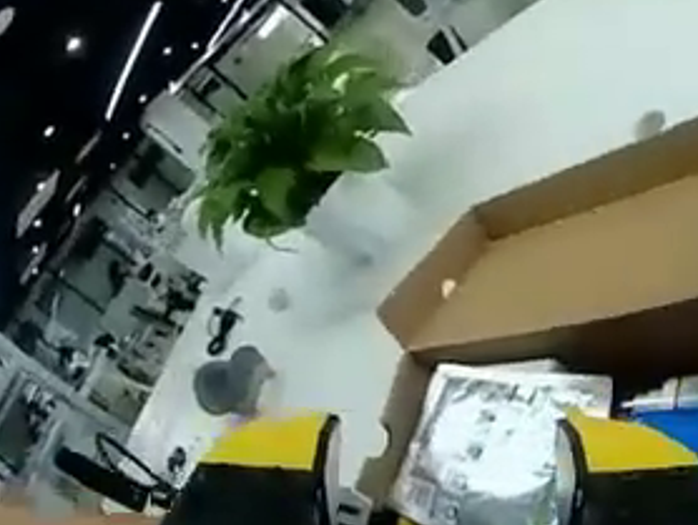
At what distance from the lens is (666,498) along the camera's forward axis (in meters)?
0.072

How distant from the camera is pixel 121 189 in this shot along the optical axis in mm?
5749

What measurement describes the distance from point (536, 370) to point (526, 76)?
0.598 m

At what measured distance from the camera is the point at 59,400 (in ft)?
6.581

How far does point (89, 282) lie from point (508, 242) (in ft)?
20.348

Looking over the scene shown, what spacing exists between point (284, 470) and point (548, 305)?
26.3cm

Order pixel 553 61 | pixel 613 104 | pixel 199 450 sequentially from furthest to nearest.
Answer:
pixel 199 450
pixel 553 61
pixel 613 104

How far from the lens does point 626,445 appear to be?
3.52 inches

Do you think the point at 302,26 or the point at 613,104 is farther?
the point at 302,26

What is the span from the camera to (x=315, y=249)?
107.4cm

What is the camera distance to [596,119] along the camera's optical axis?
53.3cm

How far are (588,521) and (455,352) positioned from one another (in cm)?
29.7

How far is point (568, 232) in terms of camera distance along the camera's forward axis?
0.388m

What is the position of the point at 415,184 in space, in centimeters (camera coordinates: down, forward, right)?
(-12.7, 85.3, 10.9)

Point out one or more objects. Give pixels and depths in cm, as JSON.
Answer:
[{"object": "silver packet", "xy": [488, 453], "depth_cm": 30.8}, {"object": "potted plant", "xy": [305, 134], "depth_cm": 69.6}]

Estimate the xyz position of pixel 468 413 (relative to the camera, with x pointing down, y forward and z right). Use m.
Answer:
(0.103, 0.341, 0.077)

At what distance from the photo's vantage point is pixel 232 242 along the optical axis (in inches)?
56.92

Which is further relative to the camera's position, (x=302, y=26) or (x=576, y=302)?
(x=302, y=26)
